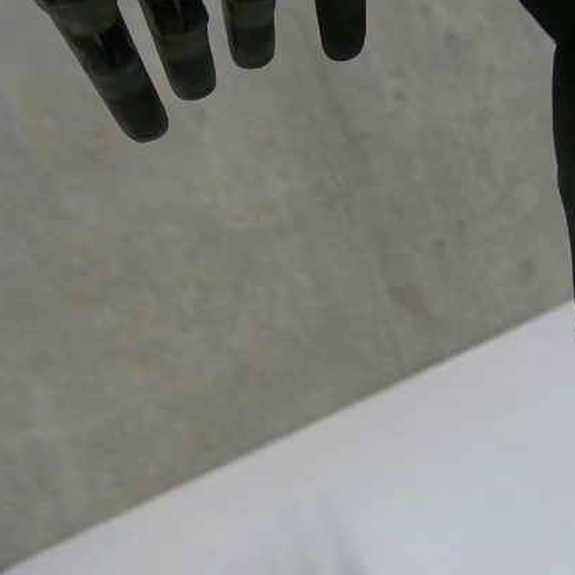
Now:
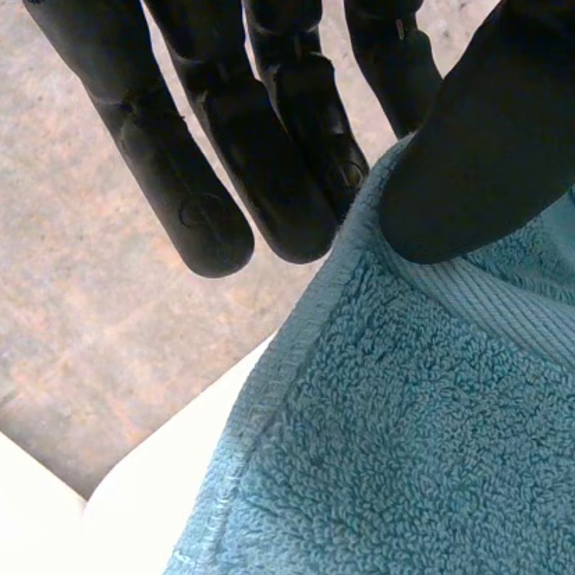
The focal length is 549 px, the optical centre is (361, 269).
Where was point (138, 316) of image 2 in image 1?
[90, 423]
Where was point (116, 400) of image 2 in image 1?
[39, 498]
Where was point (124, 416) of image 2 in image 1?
[40, 516]
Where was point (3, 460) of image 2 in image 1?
out of view
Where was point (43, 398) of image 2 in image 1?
out of view
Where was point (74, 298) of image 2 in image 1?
[38, 391]
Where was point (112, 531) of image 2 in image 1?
out of view
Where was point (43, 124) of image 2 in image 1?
[69, 235]
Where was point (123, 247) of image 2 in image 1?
[99, 356]
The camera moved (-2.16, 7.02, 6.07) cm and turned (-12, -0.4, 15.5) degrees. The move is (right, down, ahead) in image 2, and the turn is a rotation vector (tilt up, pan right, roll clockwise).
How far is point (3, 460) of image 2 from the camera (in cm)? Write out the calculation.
Same point in image 1: out of view, so can't triangulate
Depth by eye ≈ 54.7 cm
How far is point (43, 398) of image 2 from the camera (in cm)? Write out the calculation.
Same point in image 1: out of view, so can't triangulate
Depth by eye ≈ 59.4 cm
